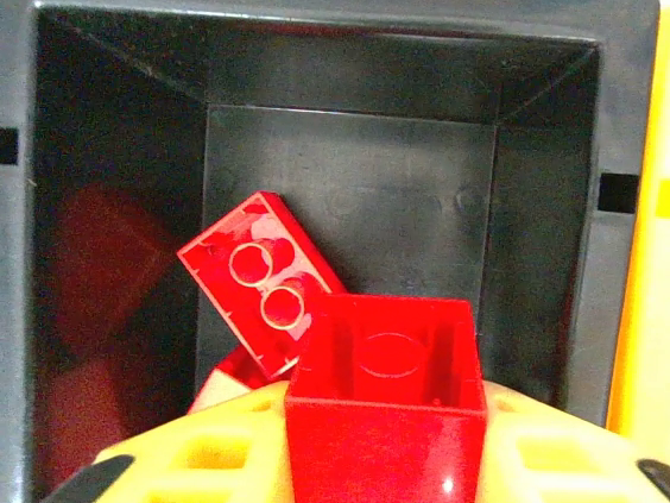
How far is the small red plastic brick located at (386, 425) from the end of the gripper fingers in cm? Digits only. 2.4
